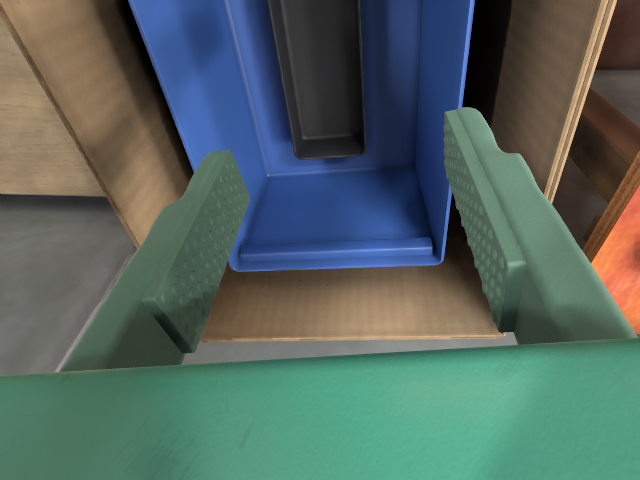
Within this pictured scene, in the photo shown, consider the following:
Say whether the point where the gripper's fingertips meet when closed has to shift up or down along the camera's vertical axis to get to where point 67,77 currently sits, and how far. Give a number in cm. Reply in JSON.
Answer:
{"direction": "up", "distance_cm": 3.7}

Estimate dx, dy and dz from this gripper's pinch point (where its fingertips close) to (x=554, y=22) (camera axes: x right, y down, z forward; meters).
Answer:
(0.088, -0.055, 0.014)

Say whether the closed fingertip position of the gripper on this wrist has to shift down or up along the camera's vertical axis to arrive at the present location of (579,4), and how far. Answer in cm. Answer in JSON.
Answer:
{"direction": "up", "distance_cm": 5.1}

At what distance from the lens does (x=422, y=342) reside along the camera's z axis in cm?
34.4

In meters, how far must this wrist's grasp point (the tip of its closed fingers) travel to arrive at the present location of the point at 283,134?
0.21

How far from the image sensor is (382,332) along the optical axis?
25.6 centimetres

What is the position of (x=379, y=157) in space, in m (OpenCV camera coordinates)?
(0.053, -0.074, 0.348)

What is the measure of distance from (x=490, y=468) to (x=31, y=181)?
581mm

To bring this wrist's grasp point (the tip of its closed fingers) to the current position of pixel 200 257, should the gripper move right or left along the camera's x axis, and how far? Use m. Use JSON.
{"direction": "left", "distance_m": 0.040}

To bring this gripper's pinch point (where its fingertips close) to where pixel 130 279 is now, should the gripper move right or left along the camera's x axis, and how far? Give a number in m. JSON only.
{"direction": "left", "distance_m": 0.052}

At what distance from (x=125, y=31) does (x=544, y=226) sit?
22.6cm

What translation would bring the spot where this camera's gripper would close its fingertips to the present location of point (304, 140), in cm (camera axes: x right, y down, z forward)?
(-2.0, -5.4, 19.4)

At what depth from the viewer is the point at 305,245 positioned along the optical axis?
0.924 ft

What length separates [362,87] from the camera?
27.4cm

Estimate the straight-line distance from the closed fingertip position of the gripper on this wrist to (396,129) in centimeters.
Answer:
20.5

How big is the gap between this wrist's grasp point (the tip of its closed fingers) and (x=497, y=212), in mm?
72

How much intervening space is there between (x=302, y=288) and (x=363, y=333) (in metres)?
0.06

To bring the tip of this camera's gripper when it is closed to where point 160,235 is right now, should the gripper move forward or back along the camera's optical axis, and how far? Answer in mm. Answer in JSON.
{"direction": "back", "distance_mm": 38}

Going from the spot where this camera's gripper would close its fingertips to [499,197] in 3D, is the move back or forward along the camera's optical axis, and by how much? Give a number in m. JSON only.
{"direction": "back", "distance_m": 0.057}

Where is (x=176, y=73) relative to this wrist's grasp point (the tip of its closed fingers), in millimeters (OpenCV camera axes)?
(-83, -56, 65)
